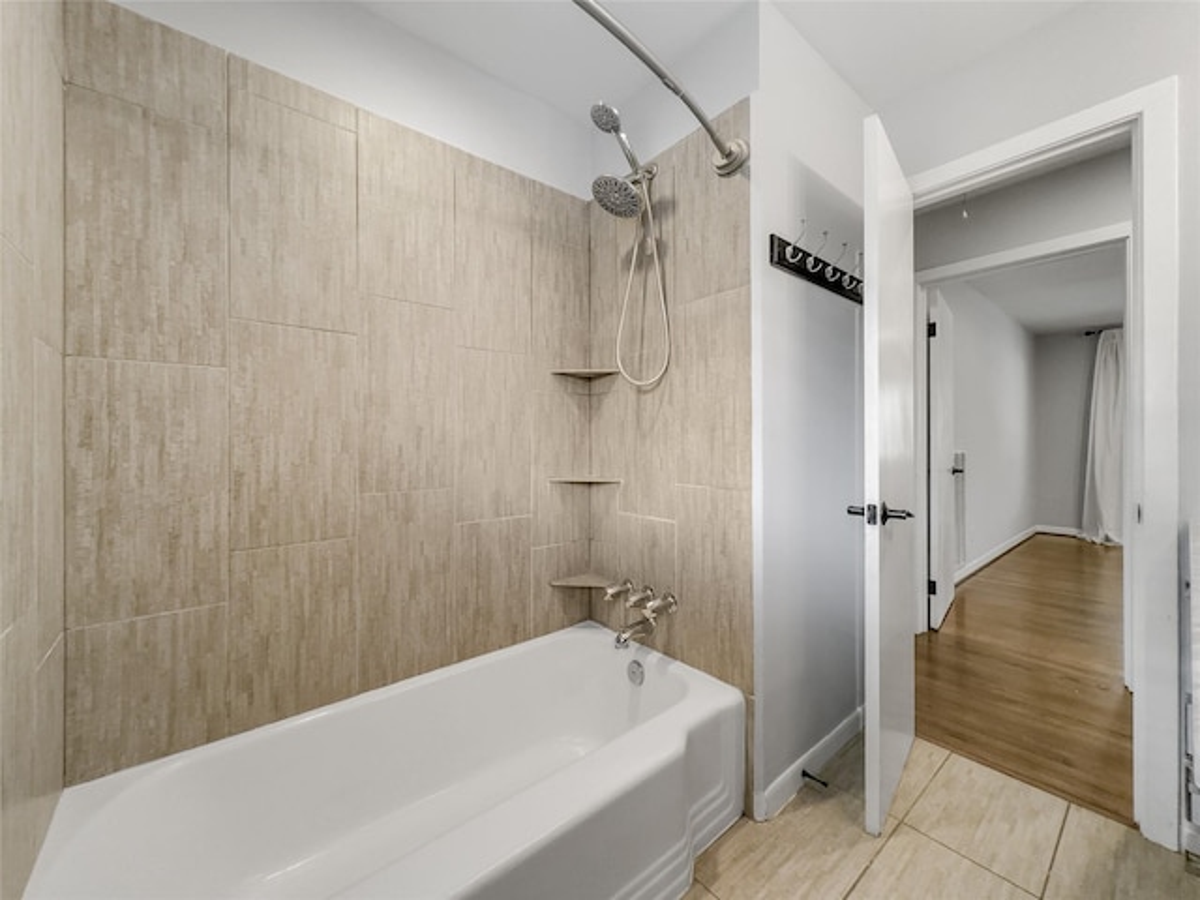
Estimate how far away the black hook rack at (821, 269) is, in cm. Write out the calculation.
Opposite edges: (769, 247), (863, 294)
Physical span ≈ 35.1 cm
Apparent span = √((863 − 769)² + (294 − 247)²) = 105 px
Focal length ≈ 490 px
Distance = focal length × physical span ÷ apparent span = 490 × 35.1 ÷ 105 = 163.8 cm
